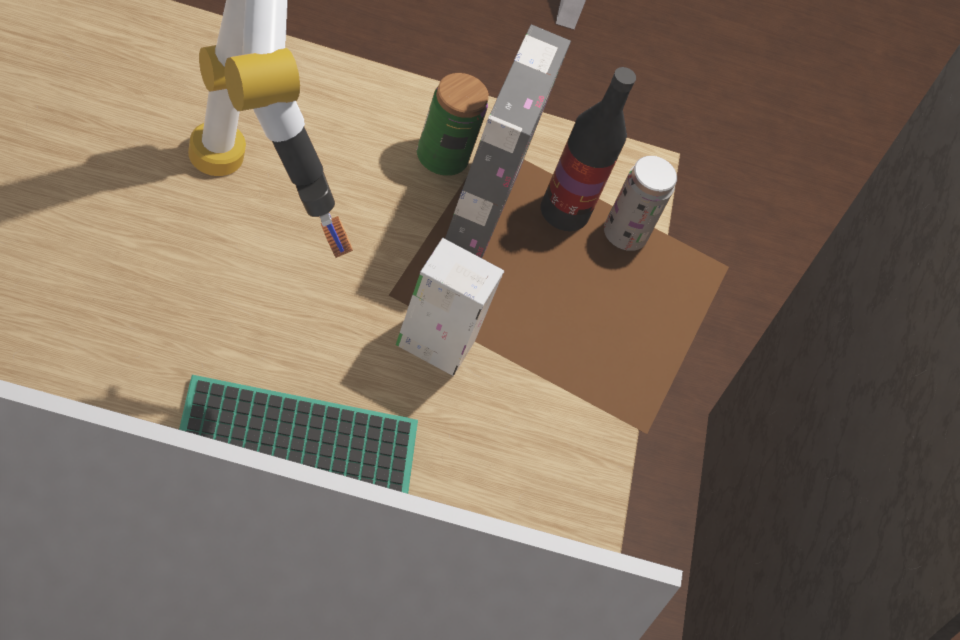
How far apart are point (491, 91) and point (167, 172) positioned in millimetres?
1274

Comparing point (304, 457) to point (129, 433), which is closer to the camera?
point (129, 433)

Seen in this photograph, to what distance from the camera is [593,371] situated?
2.278 metres

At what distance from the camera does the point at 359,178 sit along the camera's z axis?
2373mm

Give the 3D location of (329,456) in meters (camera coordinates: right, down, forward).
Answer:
(-0.193, 0.175, 2.091)

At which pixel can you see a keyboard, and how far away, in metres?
(304, 430), 2.102 metres

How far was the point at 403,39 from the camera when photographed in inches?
136.98

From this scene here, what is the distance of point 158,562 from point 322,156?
26.53 inches

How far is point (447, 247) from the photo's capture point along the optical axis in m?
2.117

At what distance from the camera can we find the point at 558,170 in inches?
92.06

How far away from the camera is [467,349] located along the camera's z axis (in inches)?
86.81

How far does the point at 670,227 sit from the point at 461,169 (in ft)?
3.407

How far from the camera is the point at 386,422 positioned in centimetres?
213.6

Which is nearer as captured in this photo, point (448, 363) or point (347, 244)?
point (347, 244)

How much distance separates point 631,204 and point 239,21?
622 mm

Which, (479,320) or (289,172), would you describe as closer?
(289,172)

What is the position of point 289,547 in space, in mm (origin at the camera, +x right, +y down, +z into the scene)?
(-223, 266, 1912)

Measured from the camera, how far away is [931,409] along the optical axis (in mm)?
1996
